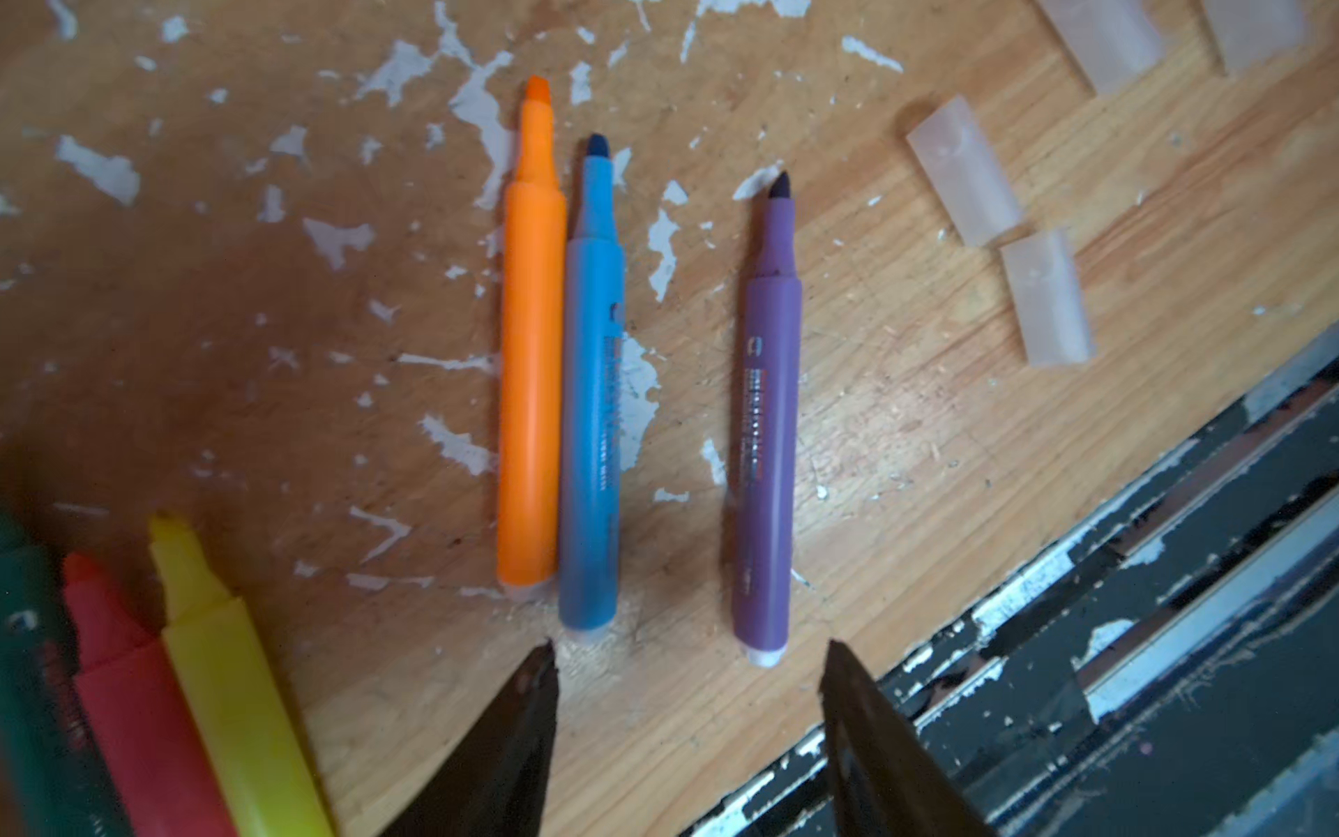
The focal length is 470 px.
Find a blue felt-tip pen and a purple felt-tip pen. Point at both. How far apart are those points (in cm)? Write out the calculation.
Blue felt-tip pen: pixel (593, 326), depth ≈ 11.9 cm
Purple felt-tip pen: pixel (774, 294), depth ≈ 12.1 cm
Offset in the image plane ≈ 4.7 cm
Depth offset = 12.1 - 11.9 = 0.2 cm
Straight-line distance = √(offset in the image plane² + depth offset²) = √(4.7² + 0.2²) = 4.7 cm
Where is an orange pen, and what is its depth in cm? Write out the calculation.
Pixel: (537, 207)
Opposite edges: (502, 337), (562, 339)
Apparent span = √((562 - 502)² + (339 - 337)²) = 60 px
Actual span ≈ 1.5 cm
Depth = focal length × actual span / apparent span = 470 × 1.5 / 60 = 11.8 cm
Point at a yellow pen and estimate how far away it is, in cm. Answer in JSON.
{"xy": [211, 640], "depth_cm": 11.6}
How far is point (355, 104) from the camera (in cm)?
12.1
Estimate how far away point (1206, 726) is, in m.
0.16
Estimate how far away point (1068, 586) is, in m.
0.15
